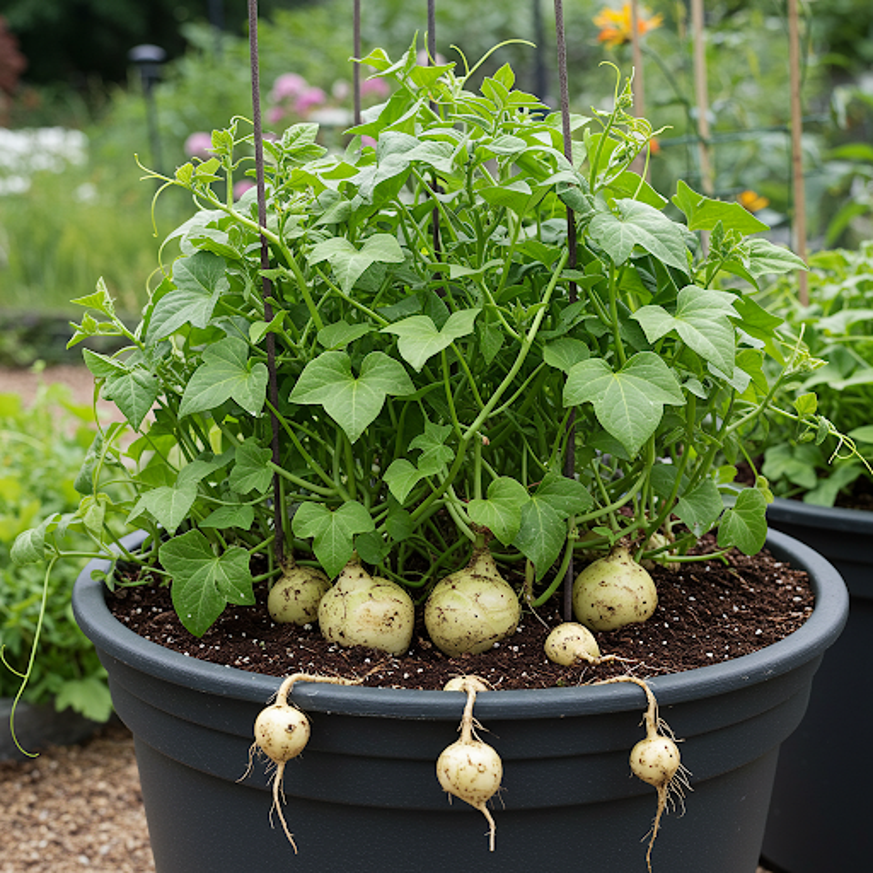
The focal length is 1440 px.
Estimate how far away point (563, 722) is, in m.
0.929
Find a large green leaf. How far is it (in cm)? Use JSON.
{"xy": [350, 389], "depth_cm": 99.7}
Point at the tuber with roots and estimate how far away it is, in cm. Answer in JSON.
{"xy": [471, 759], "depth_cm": 89.2}
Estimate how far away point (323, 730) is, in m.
0.943
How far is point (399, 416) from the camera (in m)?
1.099
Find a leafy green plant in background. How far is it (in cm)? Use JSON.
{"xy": [430, 357], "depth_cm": 108.3}
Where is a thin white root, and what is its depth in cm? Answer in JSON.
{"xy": [278, 803], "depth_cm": 97.0}
